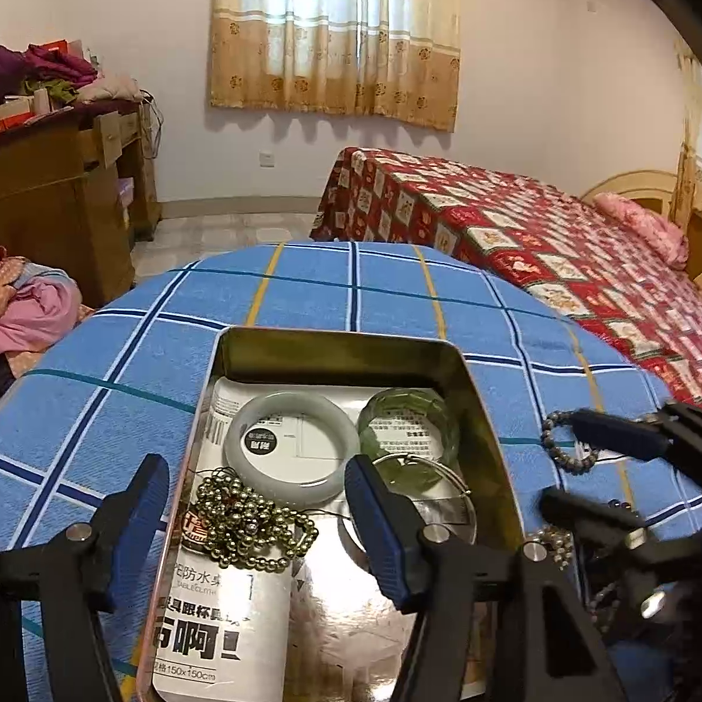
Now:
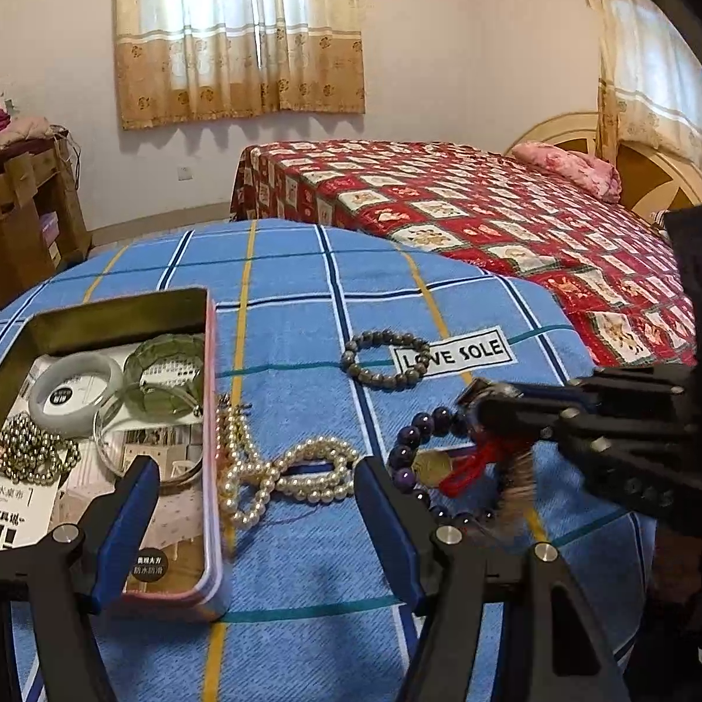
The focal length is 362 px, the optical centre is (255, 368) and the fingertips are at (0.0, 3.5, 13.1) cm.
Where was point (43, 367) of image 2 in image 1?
[231, 398]
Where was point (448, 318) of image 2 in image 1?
[607, 405]
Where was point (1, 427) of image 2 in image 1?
[192, 485]
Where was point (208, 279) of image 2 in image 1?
[402, 315]
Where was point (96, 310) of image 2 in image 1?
[316, 339]
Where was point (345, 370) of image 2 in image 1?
[547, 450]
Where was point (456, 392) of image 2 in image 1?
[615, 482]
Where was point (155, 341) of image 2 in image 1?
[390, 393]
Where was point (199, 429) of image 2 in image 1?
[447, 507]
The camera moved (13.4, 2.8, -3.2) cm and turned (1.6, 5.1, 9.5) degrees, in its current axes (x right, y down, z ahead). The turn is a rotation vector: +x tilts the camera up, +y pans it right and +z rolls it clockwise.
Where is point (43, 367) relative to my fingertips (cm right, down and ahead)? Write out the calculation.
In image 1: (231, 398)
Lens distortion: too large to triangulate
Estimated depth ≈ 25.1 cm
Right of the camera ≈ -16.8 cm
Down from the camera ≈ 0.0 cm
From the fingertips = (right, down, depth) − fingertips = (-16.8, 0.0, 25.1) − (0.0, 3.5, 13.1) = (-16.8, -3.5, 12.0) cm
Between the fingers? no
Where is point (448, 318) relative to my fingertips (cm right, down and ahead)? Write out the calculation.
In image 1: (607, 405)
Lens distortion: too large to triangulate
Estimated depth ≈ 25.7 cm
Right of the camera ≈ 15.4 cm
Down from the camera ≈ -4.0 cm
From the fingertips = (right, down, depth) − fingertips = (15.4, -4.0, 25.7) − (0.0, 3.5, 13.1) = (15.4, -7.5, 12.6) cm
Between the fingers? no
